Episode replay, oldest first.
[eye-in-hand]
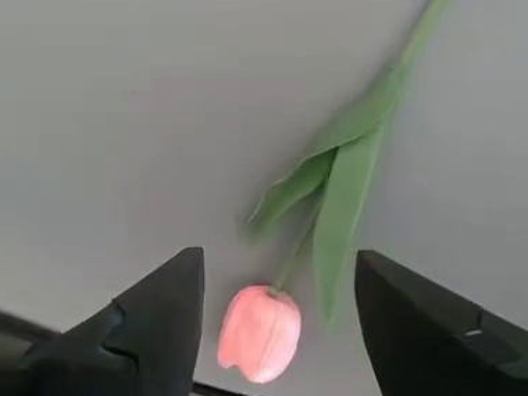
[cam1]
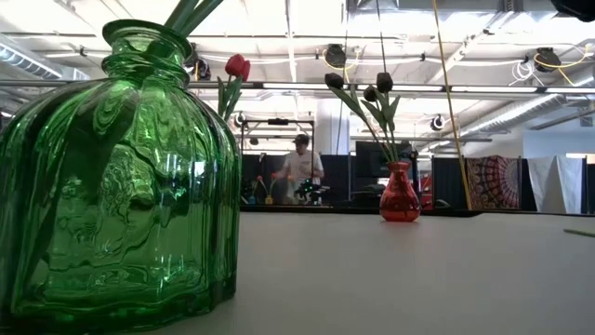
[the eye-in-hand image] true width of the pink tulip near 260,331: 37mm
